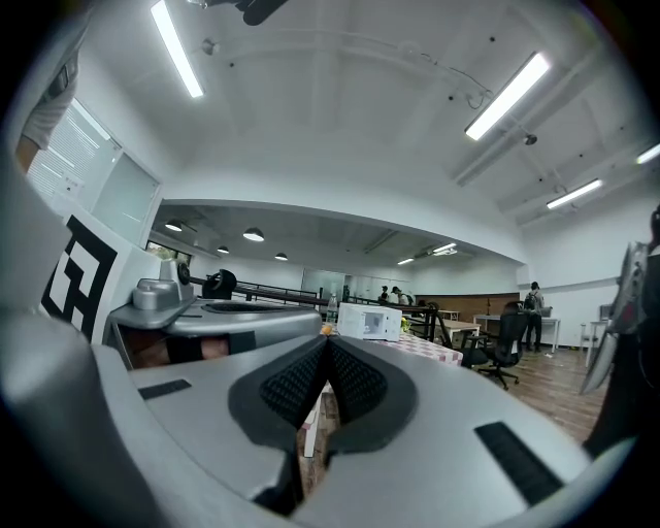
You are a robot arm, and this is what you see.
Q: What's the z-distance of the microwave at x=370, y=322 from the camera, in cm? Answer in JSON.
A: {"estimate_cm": 136.6}
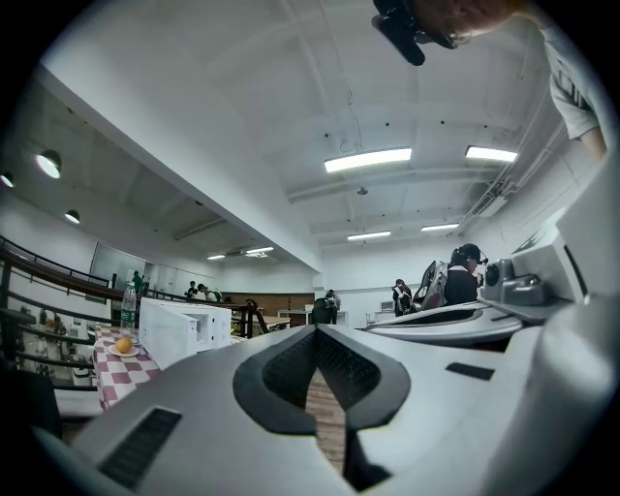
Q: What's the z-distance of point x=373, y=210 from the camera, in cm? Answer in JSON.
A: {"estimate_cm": 393.7}
